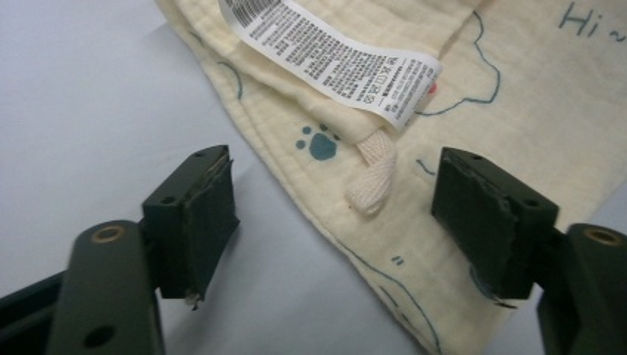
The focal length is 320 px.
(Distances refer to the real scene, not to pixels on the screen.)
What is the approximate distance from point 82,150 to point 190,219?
0.255ft

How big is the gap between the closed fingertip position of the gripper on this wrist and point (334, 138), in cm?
1.5

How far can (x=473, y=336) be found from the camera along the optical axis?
0.09 metres

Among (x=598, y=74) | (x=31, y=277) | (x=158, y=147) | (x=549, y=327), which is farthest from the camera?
(x=598, y=74)

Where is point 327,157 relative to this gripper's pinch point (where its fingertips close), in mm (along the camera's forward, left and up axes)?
(8, 0, 3)

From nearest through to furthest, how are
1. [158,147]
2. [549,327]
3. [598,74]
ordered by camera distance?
[549,327], [158,147], [598,74]

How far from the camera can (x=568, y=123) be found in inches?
4.97

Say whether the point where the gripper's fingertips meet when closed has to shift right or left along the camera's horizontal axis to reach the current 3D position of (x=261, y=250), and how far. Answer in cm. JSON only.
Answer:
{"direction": "left", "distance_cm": 2.1}

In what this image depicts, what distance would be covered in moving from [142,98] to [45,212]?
5.2 centimetres

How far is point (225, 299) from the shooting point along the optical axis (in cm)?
9.4

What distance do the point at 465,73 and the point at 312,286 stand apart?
10.6 cm

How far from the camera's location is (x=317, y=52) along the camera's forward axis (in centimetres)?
12.9

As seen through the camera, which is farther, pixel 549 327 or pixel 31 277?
pixel 31 277

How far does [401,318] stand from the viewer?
93 millimetres

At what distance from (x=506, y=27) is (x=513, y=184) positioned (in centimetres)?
10.9

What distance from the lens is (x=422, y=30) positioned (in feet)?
0.45

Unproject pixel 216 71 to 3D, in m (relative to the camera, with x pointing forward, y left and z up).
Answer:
(0.132, 0.040, 0.044)

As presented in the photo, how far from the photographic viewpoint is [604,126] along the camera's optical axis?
0.13 meters

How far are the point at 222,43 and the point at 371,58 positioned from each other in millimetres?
62

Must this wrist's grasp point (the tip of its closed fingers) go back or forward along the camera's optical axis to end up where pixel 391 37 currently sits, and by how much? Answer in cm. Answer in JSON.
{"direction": "forward", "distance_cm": 2.9}

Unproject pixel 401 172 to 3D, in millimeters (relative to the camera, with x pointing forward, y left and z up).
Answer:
(112, -31, 2)

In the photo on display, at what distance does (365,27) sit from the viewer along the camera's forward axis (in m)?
0.14

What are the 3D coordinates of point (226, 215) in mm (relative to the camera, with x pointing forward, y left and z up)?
(88, 24, -10)

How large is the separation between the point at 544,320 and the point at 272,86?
0.354ft

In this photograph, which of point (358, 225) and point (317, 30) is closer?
point (358, 225)

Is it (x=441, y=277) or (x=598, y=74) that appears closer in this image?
(x=441, y=277)

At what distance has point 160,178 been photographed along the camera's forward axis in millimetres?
111
